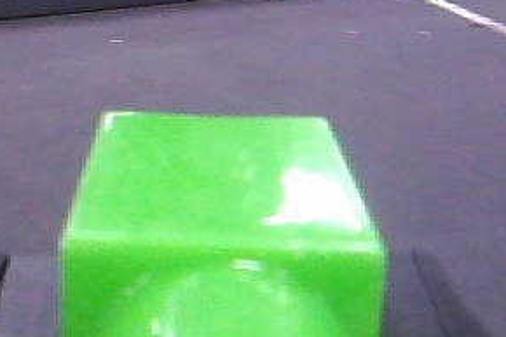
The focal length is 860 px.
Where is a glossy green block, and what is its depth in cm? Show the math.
Position in the image: (224, 250)
Edge pixels: (63, 316), (379, 316)
Span in pixels = 379 − 63 = 316 px
Physical span ≈ 3.5 cm
Depth = focal length × physical span / span in pixels = 860 × 3.5 / 316 = 9.5 cm
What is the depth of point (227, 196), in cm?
10.6
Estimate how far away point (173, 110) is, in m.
0.840
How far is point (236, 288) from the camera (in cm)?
9.4
